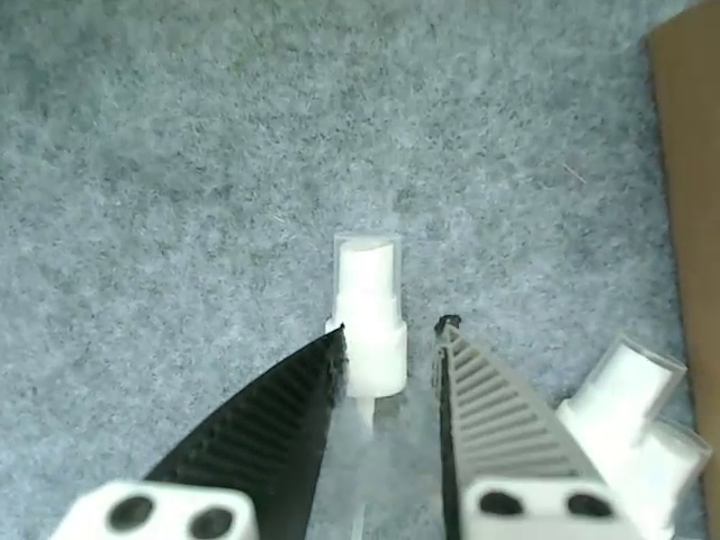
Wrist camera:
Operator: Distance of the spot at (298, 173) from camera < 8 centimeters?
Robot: No.
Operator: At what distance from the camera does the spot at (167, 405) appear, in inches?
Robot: 6.5
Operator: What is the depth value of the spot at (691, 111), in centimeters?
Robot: 10.8
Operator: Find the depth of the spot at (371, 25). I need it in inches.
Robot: 5.1
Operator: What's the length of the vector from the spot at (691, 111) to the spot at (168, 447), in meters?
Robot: 0.174
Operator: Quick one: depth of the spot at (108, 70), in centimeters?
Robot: 14.0
